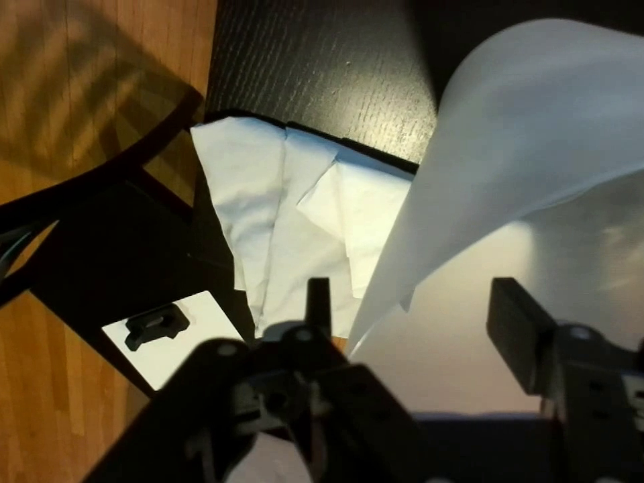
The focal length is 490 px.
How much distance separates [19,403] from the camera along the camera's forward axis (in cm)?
205.6

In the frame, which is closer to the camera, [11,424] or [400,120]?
[400,120]

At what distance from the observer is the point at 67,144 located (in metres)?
1.480

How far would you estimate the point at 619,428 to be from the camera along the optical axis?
0.083 metres

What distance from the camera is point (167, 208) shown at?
0.902 meters

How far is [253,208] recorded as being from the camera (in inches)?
19.73

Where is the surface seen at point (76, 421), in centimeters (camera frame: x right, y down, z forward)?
(-101.8, 74.6, 203.6)

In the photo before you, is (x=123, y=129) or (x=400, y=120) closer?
(x=400, y=120)

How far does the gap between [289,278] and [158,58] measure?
1.001 meters

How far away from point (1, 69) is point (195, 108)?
57.8 centimetres

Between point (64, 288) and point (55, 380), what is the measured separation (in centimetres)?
112.0

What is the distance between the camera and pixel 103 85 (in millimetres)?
1356

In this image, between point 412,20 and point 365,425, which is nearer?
point 365,425

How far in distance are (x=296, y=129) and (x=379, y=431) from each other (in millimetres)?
399

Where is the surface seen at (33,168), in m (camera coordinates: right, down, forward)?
(-0.901, -0.230, 1.543)

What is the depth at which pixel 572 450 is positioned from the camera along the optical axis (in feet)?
0.254

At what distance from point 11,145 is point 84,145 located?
252mm

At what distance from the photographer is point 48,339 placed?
1.808m

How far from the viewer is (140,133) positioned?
1.413 m

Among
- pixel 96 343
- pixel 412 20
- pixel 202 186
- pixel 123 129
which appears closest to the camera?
pixel 412 20

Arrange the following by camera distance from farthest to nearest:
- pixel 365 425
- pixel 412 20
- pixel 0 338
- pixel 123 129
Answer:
pixel 0 338 → pixel 123 129 → pixel 412 20 → pixel 365 425

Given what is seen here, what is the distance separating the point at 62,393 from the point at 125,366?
1116 millimetres

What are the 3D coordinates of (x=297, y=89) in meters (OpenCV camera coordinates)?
(-0.022, -0.136, 0.443)
